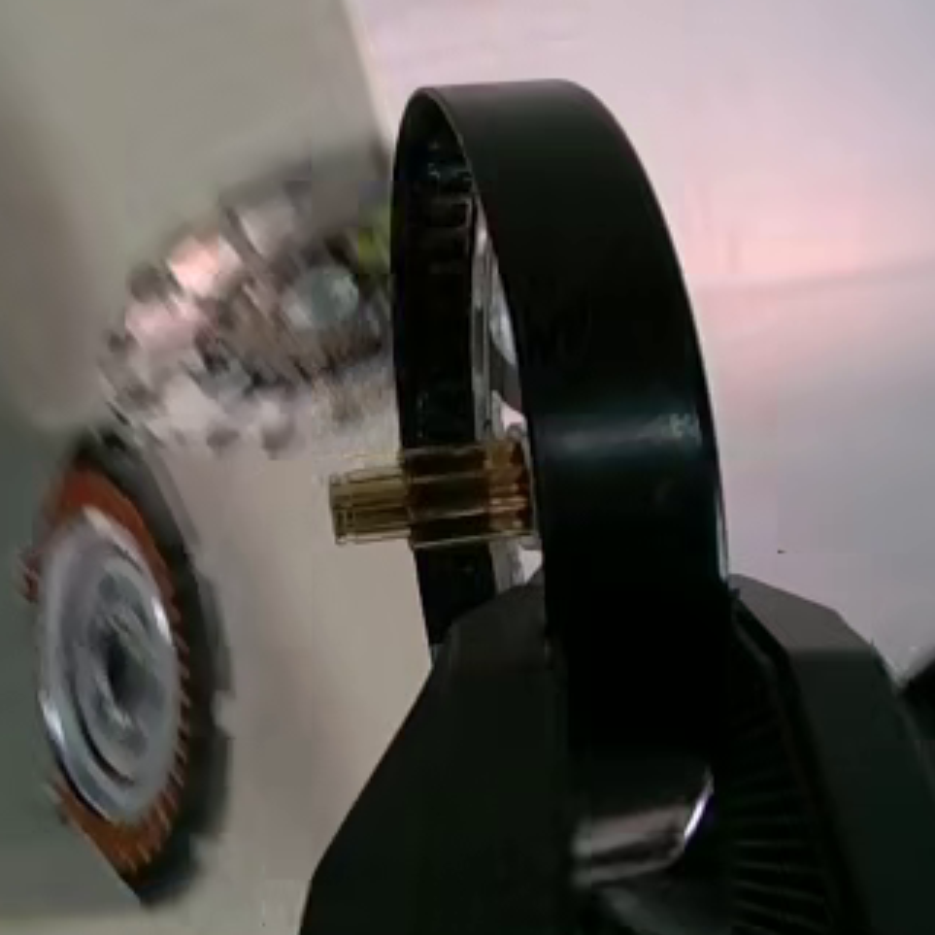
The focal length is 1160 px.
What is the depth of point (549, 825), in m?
0.067
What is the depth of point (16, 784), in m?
0.185
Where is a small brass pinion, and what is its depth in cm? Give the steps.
Position in the image: (432, 496)
Edges: (424, 449), (437, 550)
Apparent size = √((437 - 424)² + (550 - 449)²) = 102 px
Actual size ≈ 1.1 cm
Depth = focal length × actual size / apparent size = 1160 × 1.1 / 102 = 12.5 cm
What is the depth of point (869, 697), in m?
0.075
